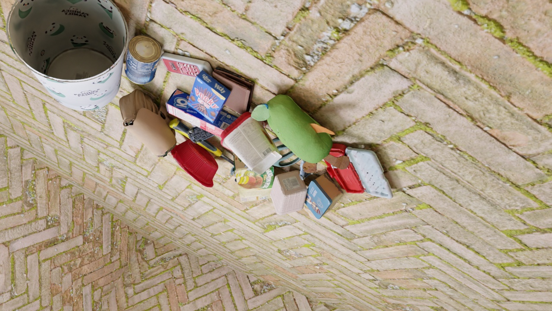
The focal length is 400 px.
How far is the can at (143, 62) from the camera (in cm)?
95.7
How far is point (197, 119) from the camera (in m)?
1.060
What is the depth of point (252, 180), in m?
1.200
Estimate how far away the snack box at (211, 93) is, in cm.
98.1
